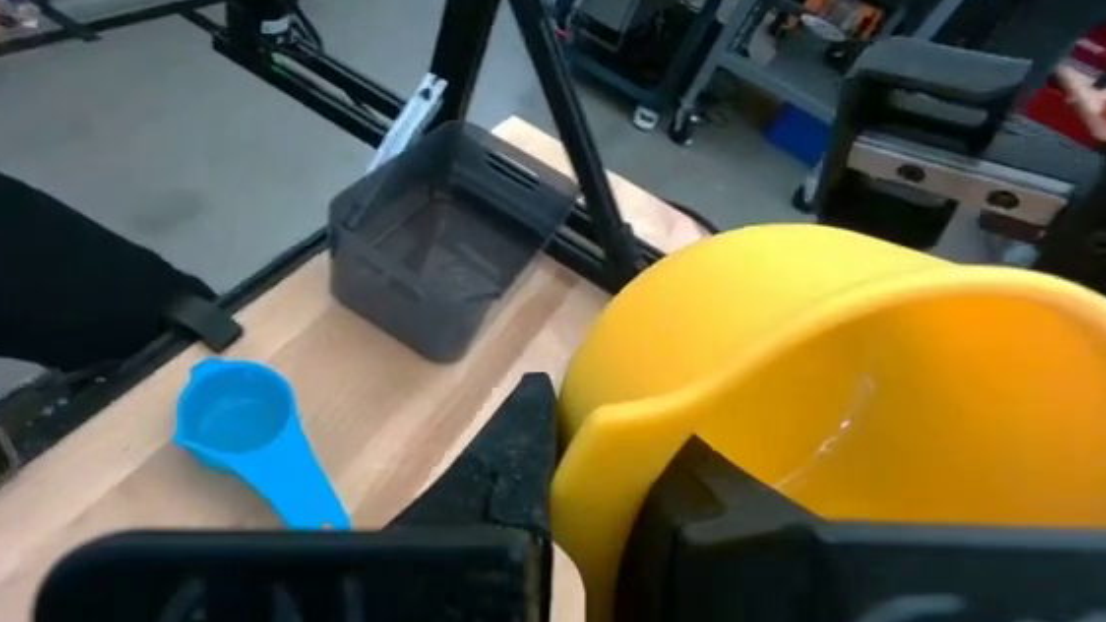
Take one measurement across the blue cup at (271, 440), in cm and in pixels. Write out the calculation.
Actual size ≈ 11.2 cm
Opposite edges: (189, 380), (332, 485)
Apparent size = sqrt((332 - 189)^2 + (485 - 380)^2) = 177 px
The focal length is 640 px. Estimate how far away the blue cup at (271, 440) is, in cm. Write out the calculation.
Depth = focal length * actual size / apparent size = 640 * 11.2 / 177 = 40.5 cm
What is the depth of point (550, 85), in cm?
54.4
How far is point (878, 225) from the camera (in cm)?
19.9
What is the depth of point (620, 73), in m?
2.86
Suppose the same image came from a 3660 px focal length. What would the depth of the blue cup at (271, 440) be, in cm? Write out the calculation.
Depth = focal length * actual size / apparent size = 3660 * 11.2 / 177 = 231.6 cm
